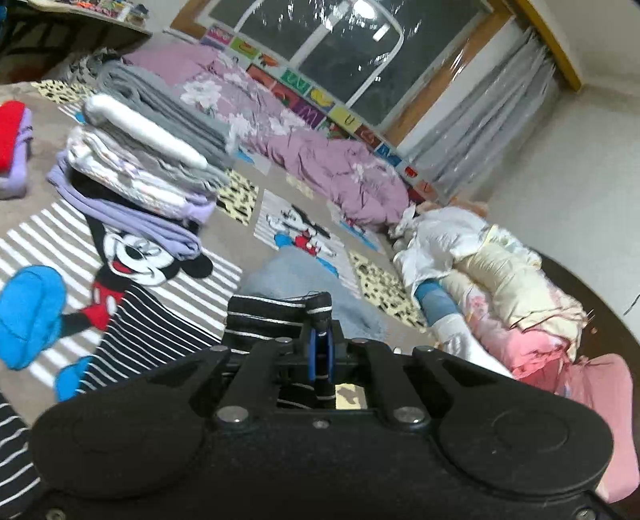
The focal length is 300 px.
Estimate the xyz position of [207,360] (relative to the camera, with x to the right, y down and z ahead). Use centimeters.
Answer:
(-3.5, 3.2, 8.4)

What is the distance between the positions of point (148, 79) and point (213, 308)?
13.00 inches

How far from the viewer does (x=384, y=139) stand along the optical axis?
61.42 inches

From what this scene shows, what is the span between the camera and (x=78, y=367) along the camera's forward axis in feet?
0.585

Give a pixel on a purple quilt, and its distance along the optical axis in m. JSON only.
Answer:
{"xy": [320, 159], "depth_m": 1.344}

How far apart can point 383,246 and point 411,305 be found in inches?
17.76

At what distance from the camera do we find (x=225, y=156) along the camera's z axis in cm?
39.0

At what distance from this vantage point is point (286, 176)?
1.172 metres

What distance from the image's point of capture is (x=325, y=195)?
4.283 ft

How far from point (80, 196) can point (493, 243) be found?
1.090 m

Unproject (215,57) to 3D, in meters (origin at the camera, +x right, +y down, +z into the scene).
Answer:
(-0.516, -0.976, 1.147)

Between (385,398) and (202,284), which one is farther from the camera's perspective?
(202,284)

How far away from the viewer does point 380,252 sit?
3.916ft

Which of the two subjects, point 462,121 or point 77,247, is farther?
point 462,121

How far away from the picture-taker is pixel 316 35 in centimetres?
128.1

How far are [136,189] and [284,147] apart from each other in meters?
0.971

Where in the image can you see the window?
(340, 36)

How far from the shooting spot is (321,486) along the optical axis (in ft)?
0.129
